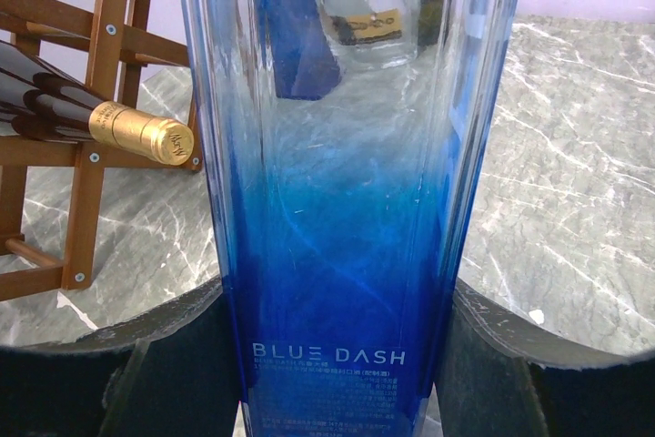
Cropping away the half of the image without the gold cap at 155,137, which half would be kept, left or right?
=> left
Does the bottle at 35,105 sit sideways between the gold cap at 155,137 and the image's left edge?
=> yes
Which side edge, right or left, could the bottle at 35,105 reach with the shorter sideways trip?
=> left
